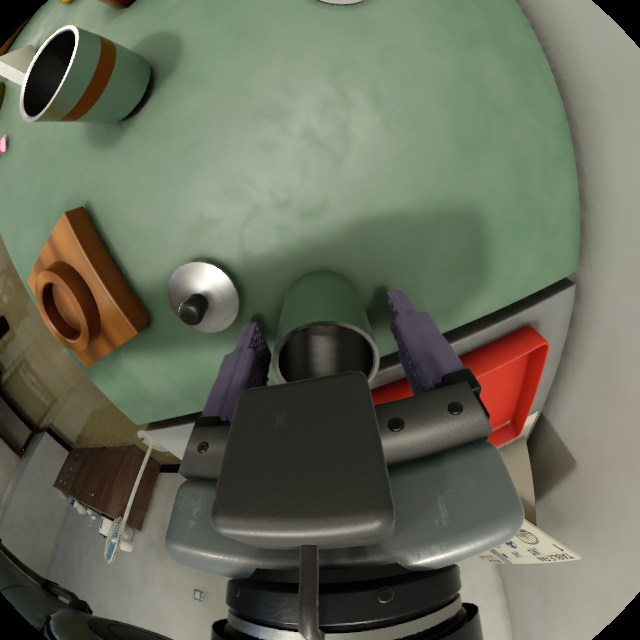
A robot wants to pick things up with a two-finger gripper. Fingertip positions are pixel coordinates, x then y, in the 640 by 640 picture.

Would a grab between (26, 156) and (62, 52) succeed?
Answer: No

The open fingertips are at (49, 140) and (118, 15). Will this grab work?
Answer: Yes

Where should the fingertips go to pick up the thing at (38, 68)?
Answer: [[57, 137], [114, 22]]

